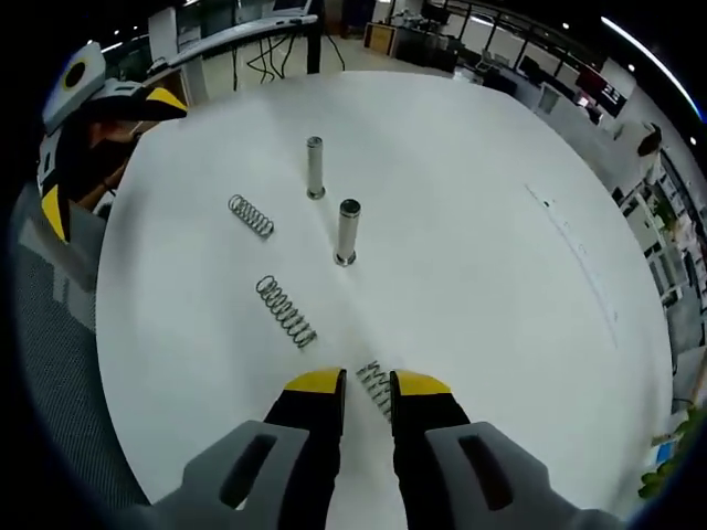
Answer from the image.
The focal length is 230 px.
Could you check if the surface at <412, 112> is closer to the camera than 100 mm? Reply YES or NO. NO.
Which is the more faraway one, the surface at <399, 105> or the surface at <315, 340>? surface at <399, 105>
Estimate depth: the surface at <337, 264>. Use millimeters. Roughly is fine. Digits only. 173
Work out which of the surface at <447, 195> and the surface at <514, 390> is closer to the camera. surface at <514, 390>
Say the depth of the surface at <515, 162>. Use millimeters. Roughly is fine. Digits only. 297
